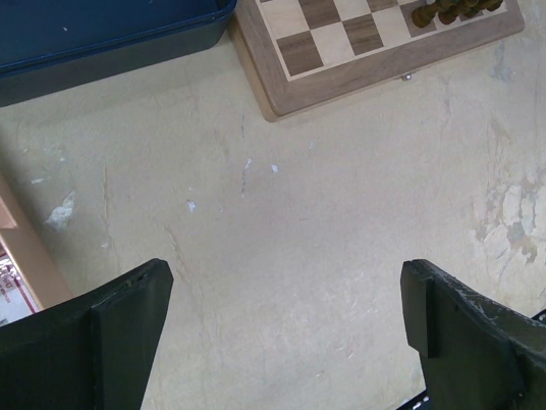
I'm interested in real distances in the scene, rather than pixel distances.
Q1. How far are the spot at 49,266 and the spot at 254,219 from each other?
A1. 14.1 centimeters.

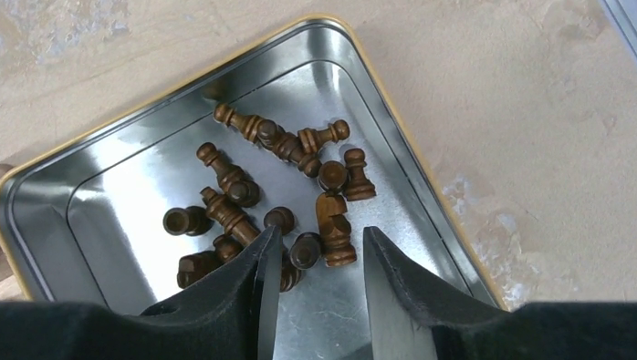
Q2. How far are the spot at 106,35 and the spot at 436,129 from each other?
A2. 20.4 centimeters.

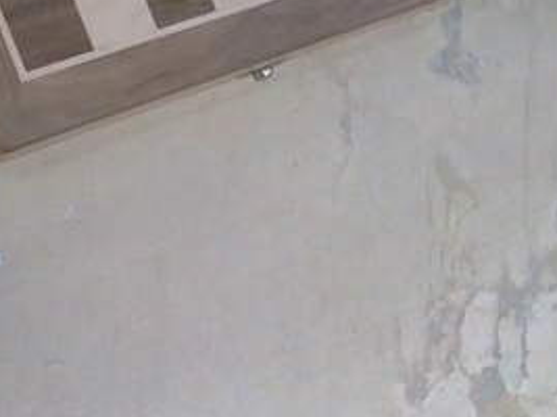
Q3. How far are the spot at 514,46 and the spot at 499,46 from each other?
A3. 1.0 centimeters.

